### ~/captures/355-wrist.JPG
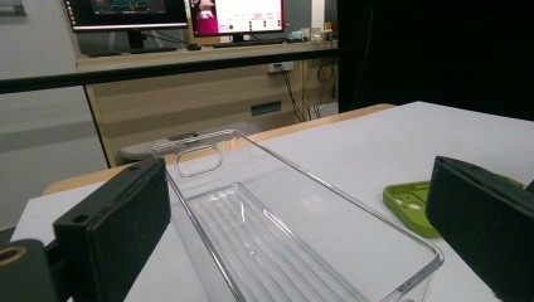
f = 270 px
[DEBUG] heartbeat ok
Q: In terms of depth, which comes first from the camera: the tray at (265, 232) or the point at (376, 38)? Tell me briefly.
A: The tray at (265, 232), it seems.
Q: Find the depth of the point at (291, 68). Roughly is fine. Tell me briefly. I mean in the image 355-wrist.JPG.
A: Close to 167 cm.
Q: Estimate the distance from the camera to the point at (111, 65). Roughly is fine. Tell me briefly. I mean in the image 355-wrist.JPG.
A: Somewhere near 121 cm.
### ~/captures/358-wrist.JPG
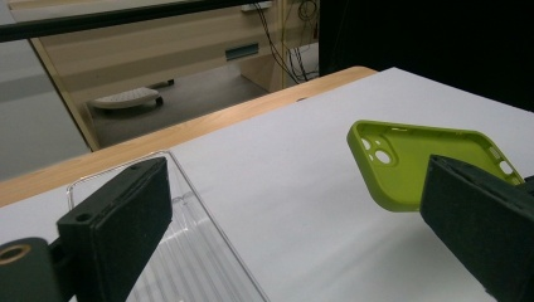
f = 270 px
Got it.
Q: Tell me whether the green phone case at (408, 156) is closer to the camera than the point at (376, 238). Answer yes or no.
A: yes
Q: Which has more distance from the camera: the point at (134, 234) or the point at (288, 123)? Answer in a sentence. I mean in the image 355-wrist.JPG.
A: I'd go with the point at (288, 123).
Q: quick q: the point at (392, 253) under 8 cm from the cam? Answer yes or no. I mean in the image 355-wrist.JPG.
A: no
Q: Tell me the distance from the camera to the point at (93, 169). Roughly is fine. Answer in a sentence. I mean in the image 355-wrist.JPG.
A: The point at (93, 169) sits about 130 cm away.
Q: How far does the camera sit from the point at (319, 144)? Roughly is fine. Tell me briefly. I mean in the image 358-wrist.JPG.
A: About 42 cm.
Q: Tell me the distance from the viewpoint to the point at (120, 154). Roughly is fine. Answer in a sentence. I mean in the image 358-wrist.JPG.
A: It's about 45 cm away.
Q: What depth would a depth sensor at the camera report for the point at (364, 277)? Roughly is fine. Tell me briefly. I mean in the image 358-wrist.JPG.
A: Looks like 25 cm.
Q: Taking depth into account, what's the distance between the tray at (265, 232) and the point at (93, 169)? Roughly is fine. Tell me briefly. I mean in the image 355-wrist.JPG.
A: 133 cm
